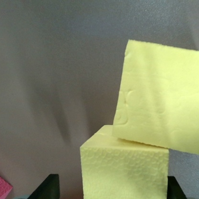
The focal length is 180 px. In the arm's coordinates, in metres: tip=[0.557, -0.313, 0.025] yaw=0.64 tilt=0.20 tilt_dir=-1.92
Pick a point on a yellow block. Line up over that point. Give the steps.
Yellow block: at (125, 184)
Spot straight below the gripper: (112, 185)
Error right in the picture ≈ 0.017 m
Error up in the picture ≈ 0.021 m
Picture right, in the arm's axes = (cos(yaw), sin(yaw)) = (cos(0.64), sin(0.64)) = (0.802, 0.597)
Picture up, in the arm's axes = (-sin(yaw), cos(yaw)) = (-0.597, 0.802)
Move = error right · picture right + error up · picture up = 0.017 · (0.802, 0.597) + 0.021 · (-0.597, 0.802) = (0.001, 0.027) m
New position = tip + move = (0.557, -0.313) + (0.001, 0.027) = (0.558, -0.286) m
Length of the move = √(0.001² + 0.027²) = 0.027 m
Lined up already (within 0.02 m)? 0.027 ≥ 0.02, so no
